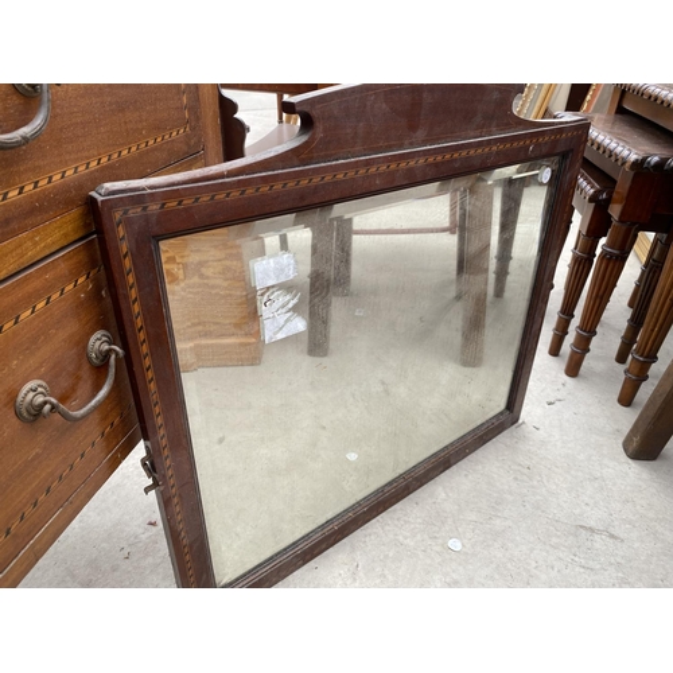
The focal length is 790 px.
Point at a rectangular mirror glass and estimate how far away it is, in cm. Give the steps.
Pixel: (346, 345)
Endpoints: (201, 478), (556, 163)
Apparent span = sqrt((556 - 201)^2 + (478 - 163)^2) = 475 px
Actual span ≈ 65.0 cm
Distance = focal length * actual span / apparent span = 790 * 65.0 / 475 = 108.1 cm
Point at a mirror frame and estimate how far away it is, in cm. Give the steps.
Pixel: (298, 182)
Endpoints: (148, 465), (479, 85)
Apparent span = sqrt((479 - 148)^2 + (465 - 85)^2) = 504 px
Actual span ≈ 56.7 cm
Distance = focal length * actual span / apparent span = 790 * 56.7 / 504 = 88.9 cm
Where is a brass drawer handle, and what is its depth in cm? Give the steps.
Pixel: (47, 404)
Endpoints: (20, 419), (120, 349)
Apparent span = sqrt((120 - 20)^2 + (419 - 349)^2) = 122 px
Actual span ≈ 11.2 cm
Distance = focal length * actual span / apparent span = 790 * 11.2 / 122 = 72.5 cm
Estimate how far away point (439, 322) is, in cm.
119.1
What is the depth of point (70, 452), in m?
0.790
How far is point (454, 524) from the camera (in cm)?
127.9
